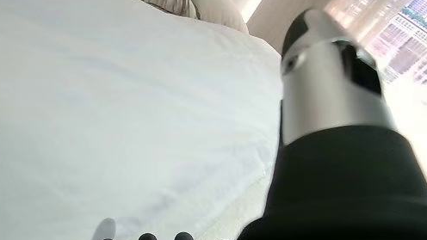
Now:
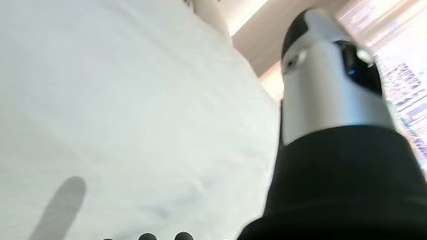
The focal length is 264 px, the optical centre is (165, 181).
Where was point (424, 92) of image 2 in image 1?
out of view
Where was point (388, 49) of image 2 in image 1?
out of view
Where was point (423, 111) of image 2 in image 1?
out of view
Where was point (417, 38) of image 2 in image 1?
out of view
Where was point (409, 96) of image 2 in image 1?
out of view
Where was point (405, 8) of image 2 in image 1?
out of view
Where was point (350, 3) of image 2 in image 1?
out of view
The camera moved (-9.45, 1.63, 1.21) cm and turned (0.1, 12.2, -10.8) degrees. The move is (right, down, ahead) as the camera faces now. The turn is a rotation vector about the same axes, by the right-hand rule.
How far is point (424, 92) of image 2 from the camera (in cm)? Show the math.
Same point in image 1: out of view, so can't triangulate
Estimated depth ~ 148.0 cm
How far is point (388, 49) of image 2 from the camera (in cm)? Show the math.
Same point in image 1: out of view, so can't triangulate
Estimated depth ~ 157.2 cm
